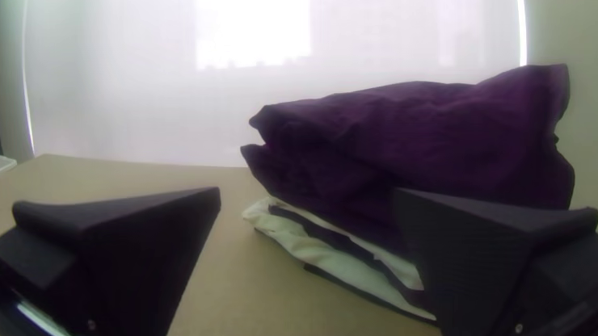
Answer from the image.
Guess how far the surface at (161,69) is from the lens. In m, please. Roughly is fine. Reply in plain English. Looks like 0.66 meters.
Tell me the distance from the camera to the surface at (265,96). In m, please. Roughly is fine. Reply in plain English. 0.66 meters or so.
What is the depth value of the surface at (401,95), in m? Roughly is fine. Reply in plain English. It's roughly 0.26 meters from the lens.
